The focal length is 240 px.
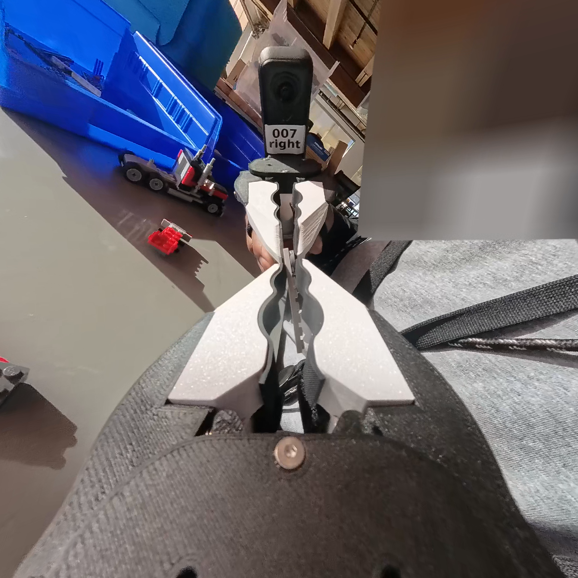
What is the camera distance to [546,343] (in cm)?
9.8

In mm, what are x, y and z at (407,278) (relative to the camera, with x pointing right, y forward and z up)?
(88, 180, 8)

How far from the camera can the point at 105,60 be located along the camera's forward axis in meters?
0.426

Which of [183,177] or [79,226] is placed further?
[183,177]

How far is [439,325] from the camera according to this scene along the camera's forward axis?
0.130 metres

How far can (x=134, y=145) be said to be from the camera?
0.299 meters

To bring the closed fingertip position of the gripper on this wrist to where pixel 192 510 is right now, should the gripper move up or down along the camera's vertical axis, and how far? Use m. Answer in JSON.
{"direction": "down", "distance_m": 0.055}

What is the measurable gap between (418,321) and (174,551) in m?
0.154

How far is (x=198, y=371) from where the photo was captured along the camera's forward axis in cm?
7.2

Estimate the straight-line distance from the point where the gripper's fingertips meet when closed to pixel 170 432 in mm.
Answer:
111

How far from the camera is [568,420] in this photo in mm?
88

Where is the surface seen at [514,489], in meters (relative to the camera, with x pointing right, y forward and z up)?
(0.085, 0.091, -0.076)

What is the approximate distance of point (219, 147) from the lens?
62.4 cm

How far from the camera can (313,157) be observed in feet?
5.294

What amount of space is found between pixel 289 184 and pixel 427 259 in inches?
5.44

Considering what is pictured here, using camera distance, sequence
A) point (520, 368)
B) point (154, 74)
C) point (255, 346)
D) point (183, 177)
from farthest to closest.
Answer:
point (154, 74) → point (183, 177) → point (520, 368) → point (255, 346)

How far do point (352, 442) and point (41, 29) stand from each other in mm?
644

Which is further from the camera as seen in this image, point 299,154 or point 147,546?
point 299,154

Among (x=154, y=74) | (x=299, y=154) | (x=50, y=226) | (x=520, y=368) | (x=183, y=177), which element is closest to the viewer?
(x=520, y=368)

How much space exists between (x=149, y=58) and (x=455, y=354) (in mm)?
583

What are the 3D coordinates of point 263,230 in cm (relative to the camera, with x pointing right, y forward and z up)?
(-1.8, 16.8, 4.0)

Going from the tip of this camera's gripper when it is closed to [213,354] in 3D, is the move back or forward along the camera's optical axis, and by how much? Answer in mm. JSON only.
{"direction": "back", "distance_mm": 75}

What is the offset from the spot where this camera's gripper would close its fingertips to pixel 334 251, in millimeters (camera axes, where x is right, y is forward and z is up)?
(54, 135, 28)

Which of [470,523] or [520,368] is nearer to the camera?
[470,523]

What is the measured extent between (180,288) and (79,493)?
0.182 m

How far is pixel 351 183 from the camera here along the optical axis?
243.2cm

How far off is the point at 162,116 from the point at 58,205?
289 mm
